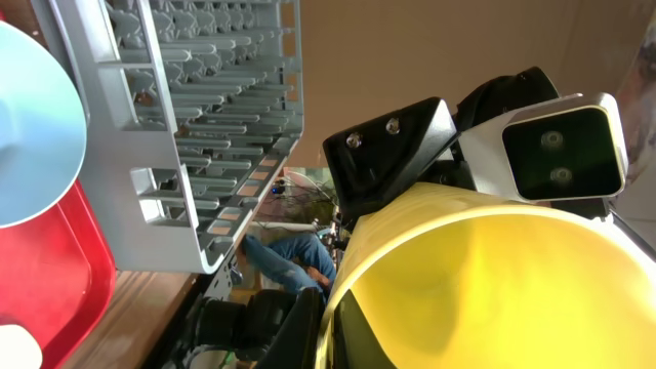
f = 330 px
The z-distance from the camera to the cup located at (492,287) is 12.4 cm.
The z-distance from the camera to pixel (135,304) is 38.5 cm.
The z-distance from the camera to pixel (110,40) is 24.3 cm.
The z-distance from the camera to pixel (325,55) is 73.9 cm.
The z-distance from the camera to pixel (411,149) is 13.0 cm.
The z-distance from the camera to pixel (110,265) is 31.7 cm.
